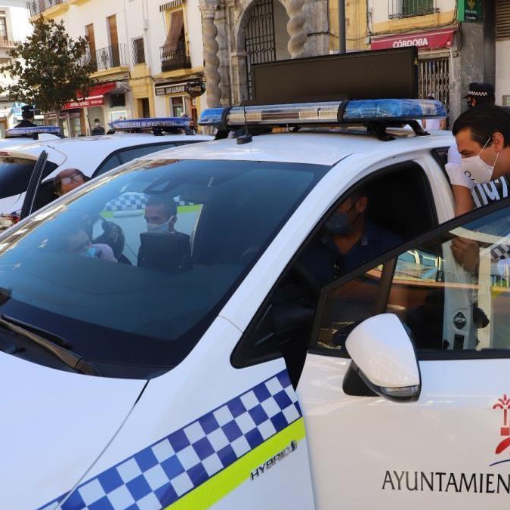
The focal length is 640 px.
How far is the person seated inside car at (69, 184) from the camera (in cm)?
443.8
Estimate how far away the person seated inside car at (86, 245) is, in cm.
221.5
